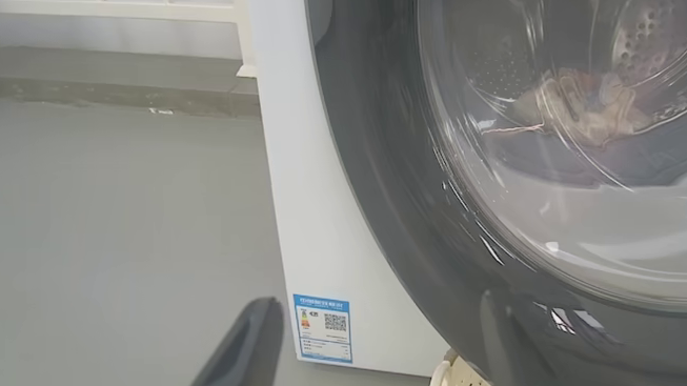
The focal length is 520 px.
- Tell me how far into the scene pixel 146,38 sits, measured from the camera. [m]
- Seen from the camera, pixel 146,38 lies at a depth of 1.326 m.
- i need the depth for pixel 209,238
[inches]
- Pixel 209,238 is at a depth of 34.7 in.
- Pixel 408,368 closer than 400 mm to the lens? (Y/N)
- N
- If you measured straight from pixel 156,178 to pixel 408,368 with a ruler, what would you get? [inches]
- Pixel 156,178 and pixel 408,368 sit about 26.6 in from each other.
